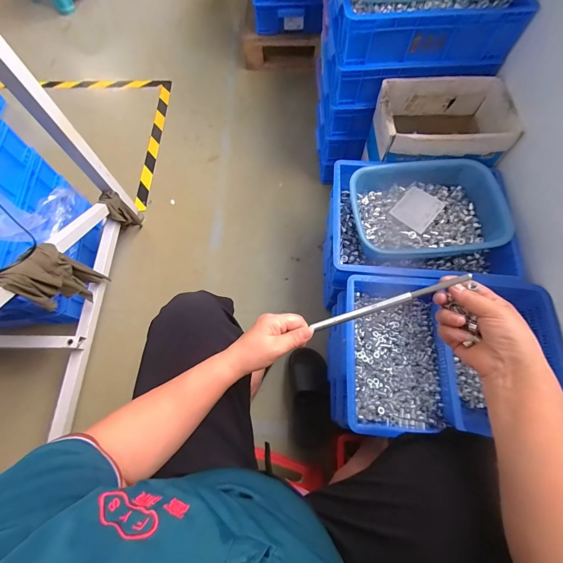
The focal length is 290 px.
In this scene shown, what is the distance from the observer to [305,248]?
994 mm

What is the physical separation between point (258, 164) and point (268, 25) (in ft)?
1.927

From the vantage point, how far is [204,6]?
177.1cm

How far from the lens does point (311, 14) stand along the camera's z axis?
46.68 inches

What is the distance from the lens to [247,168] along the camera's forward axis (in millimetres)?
1147

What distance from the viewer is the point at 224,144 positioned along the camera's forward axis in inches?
46.47

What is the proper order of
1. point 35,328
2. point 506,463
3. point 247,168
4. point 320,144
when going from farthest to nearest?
point 247,168
point 320,144
point 35,328
point 506,463

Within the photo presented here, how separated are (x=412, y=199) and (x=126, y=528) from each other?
0.773 meters

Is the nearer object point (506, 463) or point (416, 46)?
point (506, 463)

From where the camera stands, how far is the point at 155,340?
0.451m

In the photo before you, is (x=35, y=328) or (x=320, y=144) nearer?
(x=35, y=328)

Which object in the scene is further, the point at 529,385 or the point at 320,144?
the point at 320,144

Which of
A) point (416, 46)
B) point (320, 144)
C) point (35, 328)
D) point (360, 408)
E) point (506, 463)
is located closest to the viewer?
point (506, 463)

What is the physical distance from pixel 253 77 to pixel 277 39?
19.5 centimetres

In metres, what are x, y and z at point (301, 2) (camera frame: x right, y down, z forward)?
(0.078, -1.104, 1.149)

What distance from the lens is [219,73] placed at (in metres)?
1.307

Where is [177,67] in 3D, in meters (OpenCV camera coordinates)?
(-0.484, -1.000, 1.358)

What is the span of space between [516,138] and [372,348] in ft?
1.943

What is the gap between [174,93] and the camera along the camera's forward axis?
1.274 metres

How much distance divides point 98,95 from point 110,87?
0.214ft

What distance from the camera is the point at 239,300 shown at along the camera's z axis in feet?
3.106

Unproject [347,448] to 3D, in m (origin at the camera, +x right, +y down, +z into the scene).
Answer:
(0.158, 0.399, 0.694)

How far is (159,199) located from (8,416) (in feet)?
2.682
